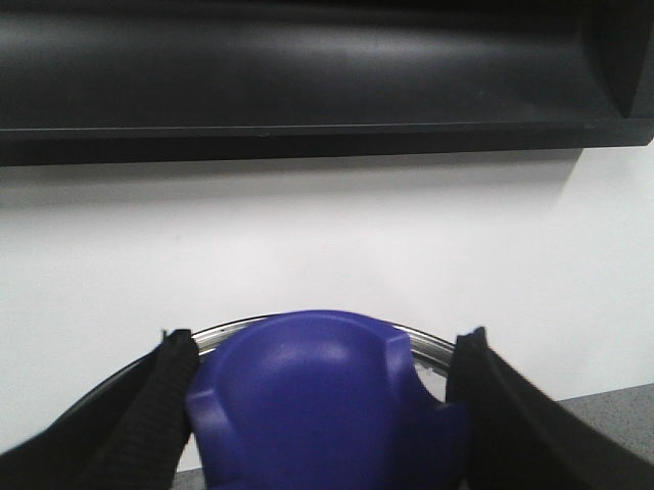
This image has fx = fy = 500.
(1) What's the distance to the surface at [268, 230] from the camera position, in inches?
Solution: It's about 16.2 in away.
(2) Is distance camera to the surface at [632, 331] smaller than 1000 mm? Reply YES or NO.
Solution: YES.
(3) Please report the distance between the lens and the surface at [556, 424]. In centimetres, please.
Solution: The depth is 7.9 cm.
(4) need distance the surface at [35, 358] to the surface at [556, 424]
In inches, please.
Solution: ~16.3 in
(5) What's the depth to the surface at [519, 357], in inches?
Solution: About 20.9 in.
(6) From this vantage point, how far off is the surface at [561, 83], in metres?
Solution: The surface at [561, 83] sits about 0.394 m away.
